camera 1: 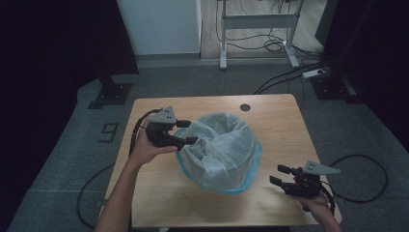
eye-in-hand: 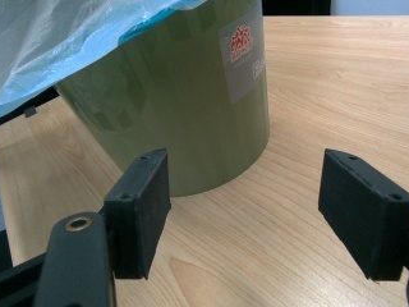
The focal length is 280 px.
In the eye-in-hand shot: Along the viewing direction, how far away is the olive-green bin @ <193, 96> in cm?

19.1

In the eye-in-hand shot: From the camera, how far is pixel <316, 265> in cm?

16.8

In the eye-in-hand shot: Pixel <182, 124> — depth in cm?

20.1

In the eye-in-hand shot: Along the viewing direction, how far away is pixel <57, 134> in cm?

43.4

